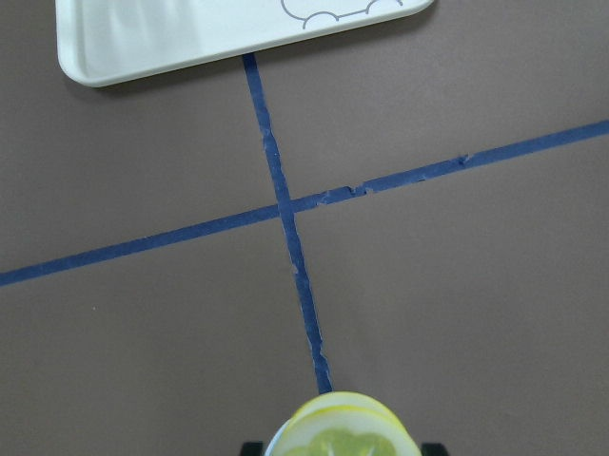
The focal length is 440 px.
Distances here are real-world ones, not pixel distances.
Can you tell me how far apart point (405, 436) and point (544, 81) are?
0.854 ft

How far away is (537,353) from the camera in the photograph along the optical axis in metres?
0.28

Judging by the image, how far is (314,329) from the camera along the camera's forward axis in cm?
29.7

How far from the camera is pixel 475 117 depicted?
31.5 centimetres

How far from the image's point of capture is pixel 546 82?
315mm

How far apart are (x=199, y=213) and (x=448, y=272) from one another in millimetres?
181

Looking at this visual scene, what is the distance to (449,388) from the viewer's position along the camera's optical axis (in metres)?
0.28

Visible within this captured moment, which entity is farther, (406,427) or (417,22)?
(417,22)

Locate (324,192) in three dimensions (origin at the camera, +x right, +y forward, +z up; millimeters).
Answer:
(13, 316, 25)

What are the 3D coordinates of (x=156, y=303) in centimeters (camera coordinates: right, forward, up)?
(-10.6, 31.2, -5.5)

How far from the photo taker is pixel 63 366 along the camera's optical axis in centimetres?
31.1

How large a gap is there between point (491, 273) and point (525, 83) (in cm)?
14.1

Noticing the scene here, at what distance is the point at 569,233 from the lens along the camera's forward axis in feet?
0.96

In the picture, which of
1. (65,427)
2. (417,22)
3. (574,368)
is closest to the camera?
(574,368)

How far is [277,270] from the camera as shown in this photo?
30.8 cm

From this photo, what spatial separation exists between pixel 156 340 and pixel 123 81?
20.3 cm

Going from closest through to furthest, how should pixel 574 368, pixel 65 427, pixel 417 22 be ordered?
1. pixel 574 368
2. pixel 65 427
3. pixel 417 22

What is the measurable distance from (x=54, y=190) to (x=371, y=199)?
0.24 m

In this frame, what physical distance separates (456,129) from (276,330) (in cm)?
19.0

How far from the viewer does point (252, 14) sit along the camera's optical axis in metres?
0.35

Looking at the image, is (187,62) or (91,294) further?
(187,62)

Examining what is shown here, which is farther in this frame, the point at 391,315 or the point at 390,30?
the point at 390,30

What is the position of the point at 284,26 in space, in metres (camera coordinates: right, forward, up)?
(-0.017, 0.345, 0.158)
